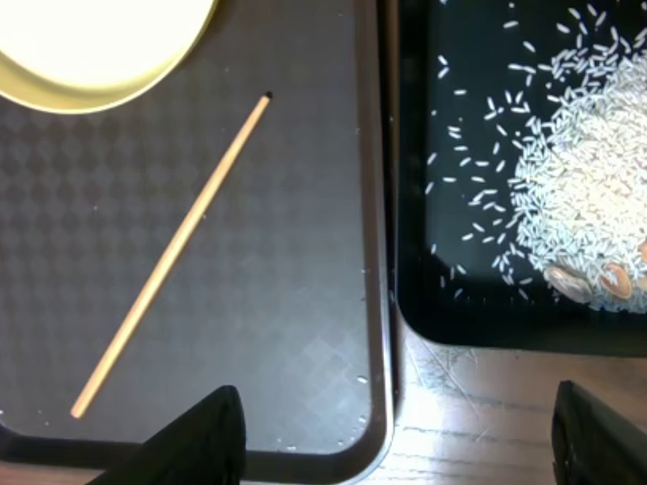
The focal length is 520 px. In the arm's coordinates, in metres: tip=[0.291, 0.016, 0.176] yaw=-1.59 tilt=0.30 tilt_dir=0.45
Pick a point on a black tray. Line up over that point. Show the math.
Black tray: at (425, 164)
Spot straight below the gripper: (439, 251)
Gap right in the image ≈ -0.007 m
Gap up in the image ≈ 0.047 m
Image right, in the arm's axes = (cos(yaw), sin(yaw)) = (cos(-1.59), sin(-1.59)) = (-0.019, -1.000)
Image up, in the arm's axes = (-sin(yaw), cos(yaw)) = (1.000, -0.019)
Move = gap right · image right + gap up · image up = -0.007 · (-0.019, -1.000) + 0.047 · (1.000, -0.019) = (0.047, 0.006) m
Target = tip + move = (0.291, 0.016) + (0.047, 0.006) = (0.338, 0.022) m
Length of the move = √(0.047² + 0.006²) = 0.047 m
Lined up already (within 0.02 m)? 0.047 ≥ 0.02, so no
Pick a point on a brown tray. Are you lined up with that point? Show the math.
Brown tray: at (283, 274)
Spot straight below the gripper: (439, 251)
Gap right in the image ≈ -0.088 m
Gap up in the image ≈ -0.017 m
Image right, in the arm's axes = (cos(yaw), sin(yaw)) = (cos(-1.59), sin(-1.59)) = (-0.019, -1.000)
Image up, in the arm's axes = (-sin(yaw), cos(yaw)) = (1.000, -0.019)
Move = gap right · image right + gap up · image up = -0.088 · (-0.019, -1.000) + (-0.017) · (1.000, -0.019) = (-0.015, 0.088) m
Target = tip + move = (0.291, 0.016) + (-0.015, 0.088) = (0.276, 0.104) m
Length of the move = √((-0.015)² + 0.088²) = 0.089 m
Lined up (within 0.02 m)? 0.089 ≥ 0.02, so no
